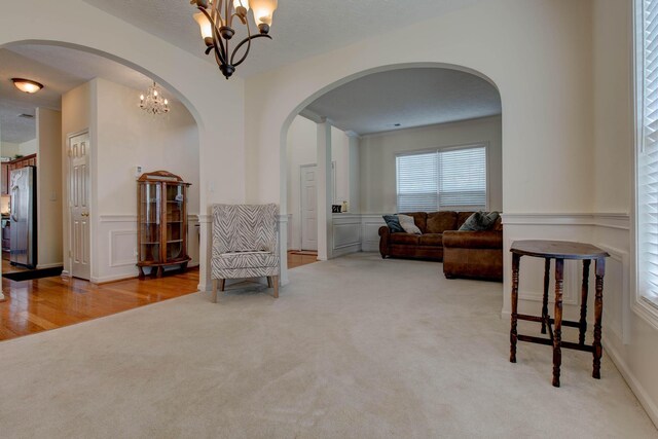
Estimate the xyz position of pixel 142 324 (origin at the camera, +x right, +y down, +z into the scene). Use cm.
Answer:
(-148, 83, 242)

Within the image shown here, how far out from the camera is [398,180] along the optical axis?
6938mm

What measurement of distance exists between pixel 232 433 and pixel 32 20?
9.86 ft

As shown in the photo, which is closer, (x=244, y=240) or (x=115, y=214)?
(x=244, y=240)

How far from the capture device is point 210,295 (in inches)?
129

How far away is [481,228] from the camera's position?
428 cm

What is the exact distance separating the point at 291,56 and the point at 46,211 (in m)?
4.90

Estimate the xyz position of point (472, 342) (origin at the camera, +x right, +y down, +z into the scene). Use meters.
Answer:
(0.96, 0.82, 2.04)

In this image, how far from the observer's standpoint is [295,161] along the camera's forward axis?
767cm

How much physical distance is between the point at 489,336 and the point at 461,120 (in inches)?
202

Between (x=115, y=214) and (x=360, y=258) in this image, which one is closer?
(x=115, y=214)

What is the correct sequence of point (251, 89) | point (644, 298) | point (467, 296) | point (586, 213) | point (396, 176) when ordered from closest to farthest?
point (644, 298) → point (586, 213) → point (467, 296) → point (251, 89) → point (396, 176)

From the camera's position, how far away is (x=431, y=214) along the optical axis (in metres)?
6.17

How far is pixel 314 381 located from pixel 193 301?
6.42 ft

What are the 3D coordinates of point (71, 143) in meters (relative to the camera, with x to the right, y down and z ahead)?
(-3.79, -1.12, 4.50)

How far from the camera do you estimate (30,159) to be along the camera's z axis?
577cm

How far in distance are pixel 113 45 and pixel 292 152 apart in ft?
16.9

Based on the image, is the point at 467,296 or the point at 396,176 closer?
the point at 467,296

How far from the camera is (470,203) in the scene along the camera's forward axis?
6188 mm

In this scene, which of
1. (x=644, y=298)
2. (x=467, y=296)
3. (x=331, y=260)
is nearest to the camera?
(x=644, y=298)

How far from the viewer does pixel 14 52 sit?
134 inches

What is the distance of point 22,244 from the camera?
5.22 meters

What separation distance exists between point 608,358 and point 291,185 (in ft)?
21.9
